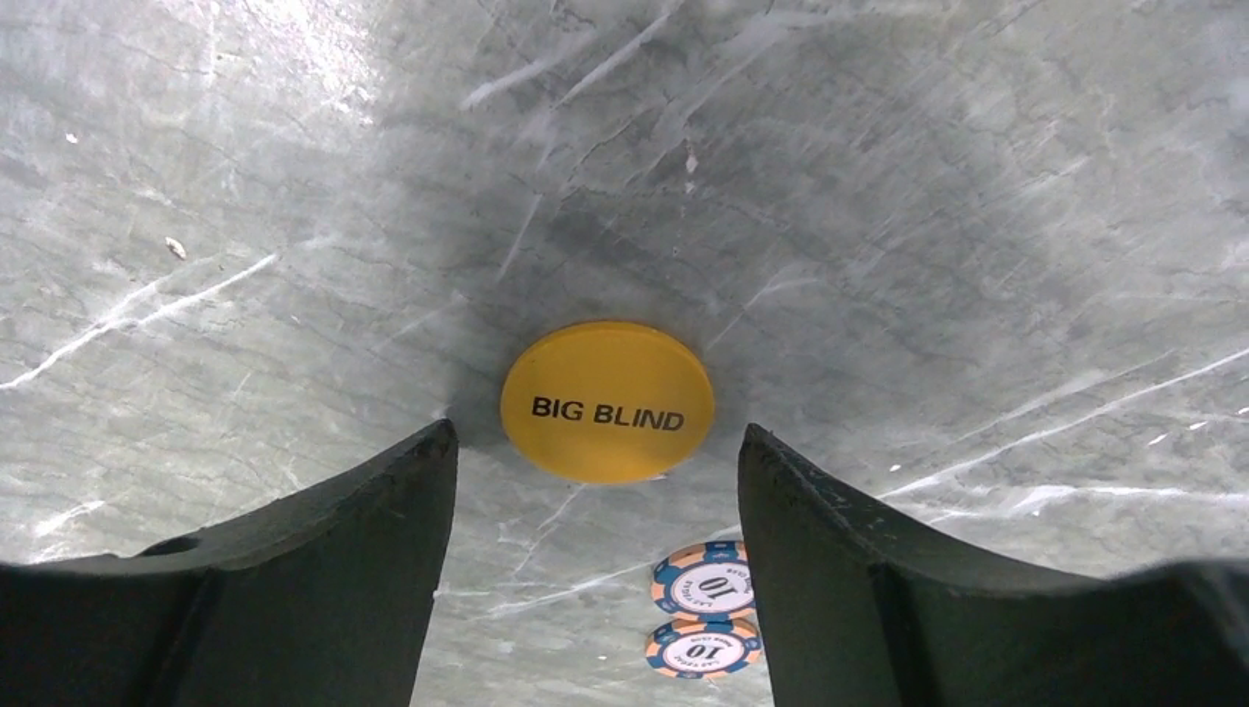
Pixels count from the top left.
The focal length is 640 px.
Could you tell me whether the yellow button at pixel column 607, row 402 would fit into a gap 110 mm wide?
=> Yes.
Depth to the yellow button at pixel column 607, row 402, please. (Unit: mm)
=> 142 mm.
